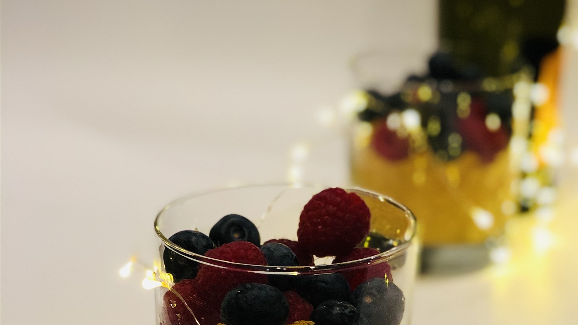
deeper object, the dessert glass near 441,152 vs the red raspberry near 333,223: The dessert glass.
longest side of the glass rim near 303,268: 7 centimeters.
the dessert glass near 441,152 width (real): 8 centimeters.
the red raspberry near 333,223 measured width: 2 centimeters.
